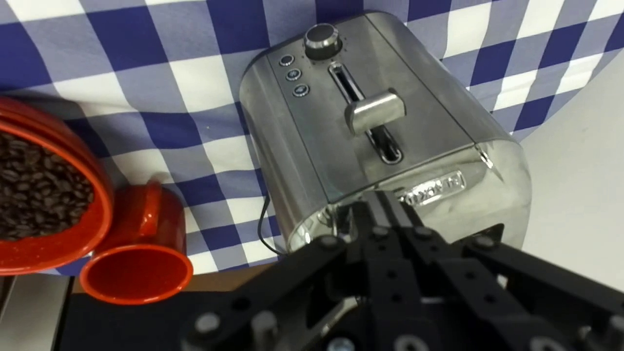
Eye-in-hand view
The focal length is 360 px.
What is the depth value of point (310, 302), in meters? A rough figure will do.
0.12 meters
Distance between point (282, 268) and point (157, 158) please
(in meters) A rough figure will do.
0.28 meters
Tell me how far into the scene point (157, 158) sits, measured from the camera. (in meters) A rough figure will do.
0.34 meters
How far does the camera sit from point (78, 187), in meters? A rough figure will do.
0.30 meters
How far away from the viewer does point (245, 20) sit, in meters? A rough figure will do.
0.28 meters
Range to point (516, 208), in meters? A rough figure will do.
0.20 meters
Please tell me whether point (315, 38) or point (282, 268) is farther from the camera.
Point (315, 38)
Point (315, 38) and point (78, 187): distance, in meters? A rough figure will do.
0.23 meters
